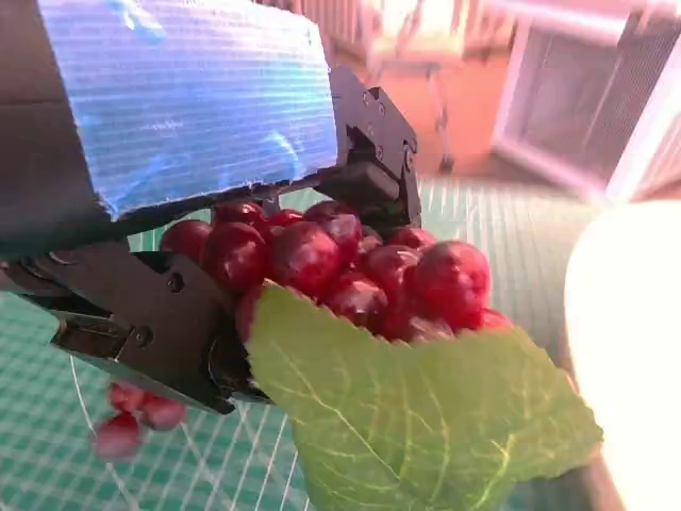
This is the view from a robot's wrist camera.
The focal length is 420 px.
Input: How far off is pixel x=613, y=104 from whoever took this picture? Roughly is fine.
Output: ~160 cm
Input: Tell me how far into the scene pixel x=670, y=221 sits, measured from the camera. Roughly is fine.
Output: ~22 cm
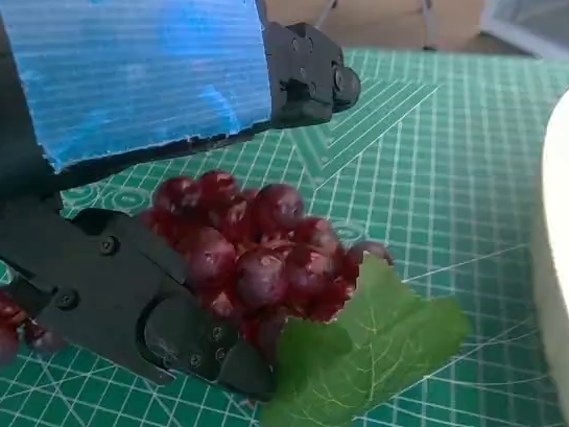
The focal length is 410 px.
Input: How far off is the green leaf at pixel x=363, y=348 from whoever took this picture? Roughly is fine.
Output: ~12 cm
Input: Tell me how far into the scene pixel x=108, y=383 sits, measured from the camera. Roughly is fine.
Output: ~16 cm
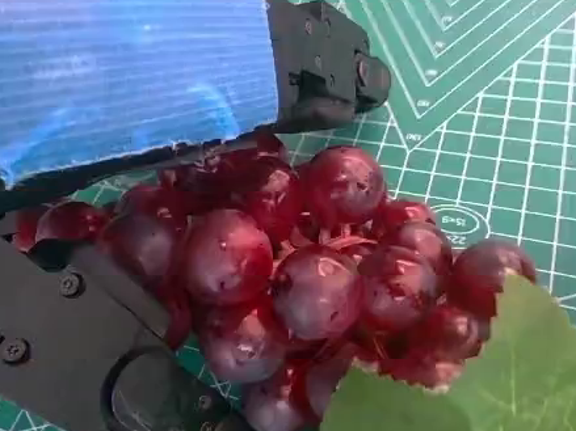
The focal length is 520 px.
Input: How far off is the grapes at pixel x=302, y=274 from whoever took this picture? Roughly is fine.
Output: ~11 cm
Input: Tell me how far into the scene pixel x=332, y=273 sits, measured from the camera. Roughly is fine.
Output: ~11 cm
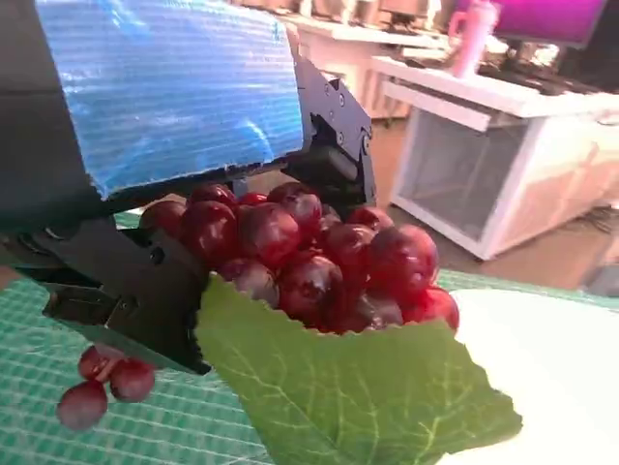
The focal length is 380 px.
Input: How far off is pixel x=614, y=99 from whoever took this picture? Roughly is fine.
Output: ~179 cm
Input: Tell me how far into the scene pixel x=552, y=130 sits, measured from the camera. Roughly is fine.
Output: ~161 cm
